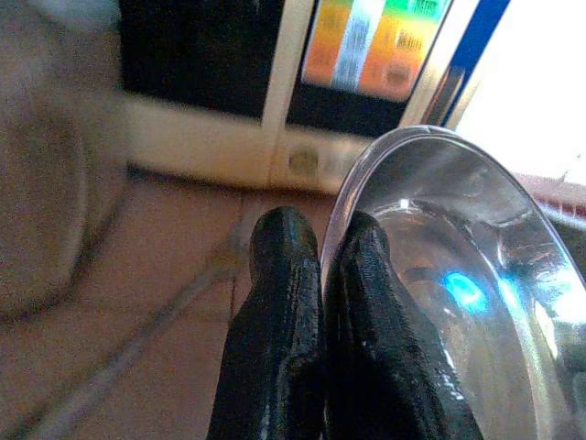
> What's the z-distance of the surface at 137,426 from the camera (cm)? Roughly is fine.
14 cm
> the depth at the surface at 62,137 (cm)? Roughly is fine.
13 cm
> For the log: distance between the surface at 358,419 and the surface at 202,87 (cm)? Roughly is fine.
19 cm
> Tell me if the surface at 122,363 is beyond 35 cm from the camera. True or false?
false
> Camera-wise, the surface at 358,419 or the surface at 214,211, which is closer?
the surface at 358,419
